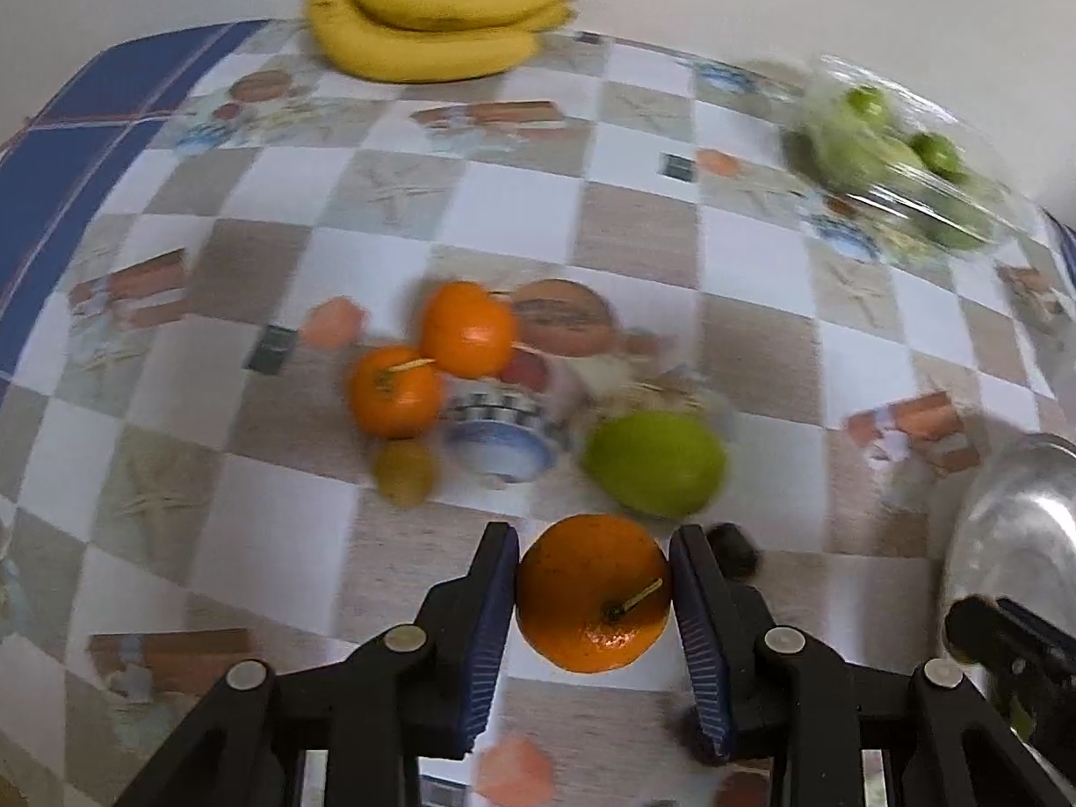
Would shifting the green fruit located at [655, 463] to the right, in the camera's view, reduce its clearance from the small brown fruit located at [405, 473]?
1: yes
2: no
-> 2
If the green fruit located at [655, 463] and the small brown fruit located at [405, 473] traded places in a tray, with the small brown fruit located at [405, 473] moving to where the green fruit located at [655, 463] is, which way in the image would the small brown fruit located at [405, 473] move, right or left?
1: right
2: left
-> 1
